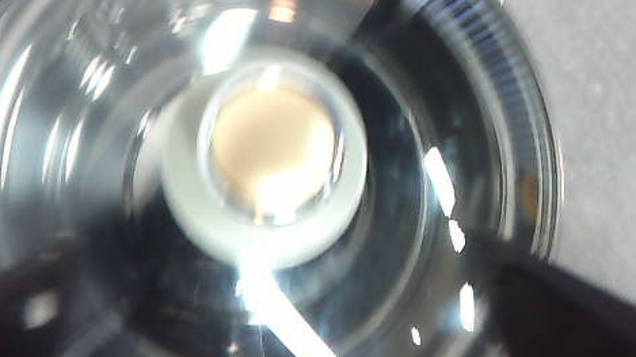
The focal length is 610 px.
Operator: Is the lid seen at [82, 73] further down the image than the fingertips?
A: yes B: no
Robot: B
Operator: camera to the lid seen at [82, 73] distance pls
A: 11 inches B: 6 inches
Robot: A
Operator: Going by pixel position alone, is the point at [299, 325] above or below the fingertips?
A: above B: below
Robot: B
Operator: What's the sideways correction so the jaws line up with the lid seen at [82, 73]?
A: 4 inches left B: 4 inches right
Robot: A
